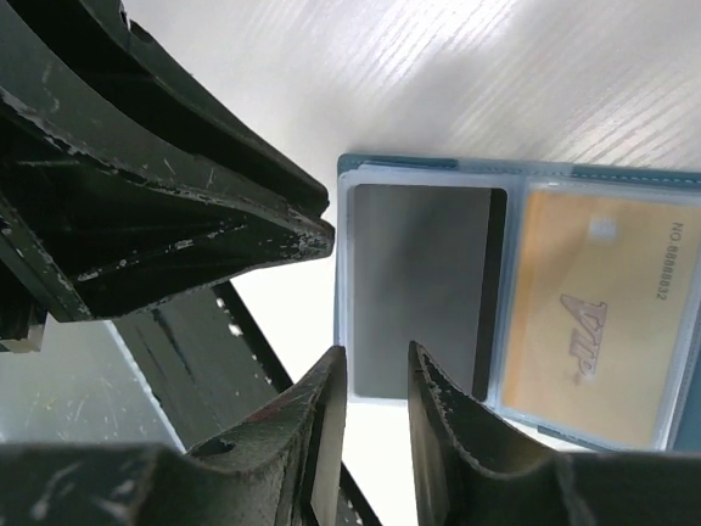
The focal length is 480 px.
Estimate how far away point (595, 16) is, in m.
0.148
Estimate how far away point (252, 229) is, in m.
0.147
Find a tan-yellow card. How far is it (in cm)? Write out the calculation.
Location: (606, 264)
Edges: (582, 433), (618, 198)
Apparent span = sqrt((618 - 582)^2 + (433 - 198)^2) = 238 px
Physical span ≈ 8.6 cm
Distance from the camera = focal length * physical span / apparent span = 480 * 8.6 / 238 = 17.3 cm
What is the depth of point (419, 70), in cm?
18.4
